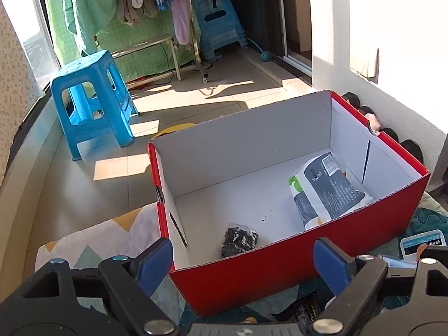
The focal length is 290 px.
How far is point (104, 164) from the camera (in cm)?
124.9
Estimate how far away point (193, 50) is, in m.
1.84
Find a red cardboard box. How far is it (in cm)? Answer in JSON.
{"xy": [222, 171], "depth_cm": 43.5}
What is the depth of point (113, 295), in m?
0.07
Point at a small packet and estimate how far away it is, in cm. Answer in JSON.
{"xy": [241, 239], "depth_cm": 34.3}
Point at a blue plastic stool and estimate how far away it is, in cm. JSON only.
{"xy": [98, 69], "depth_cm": 110.6}
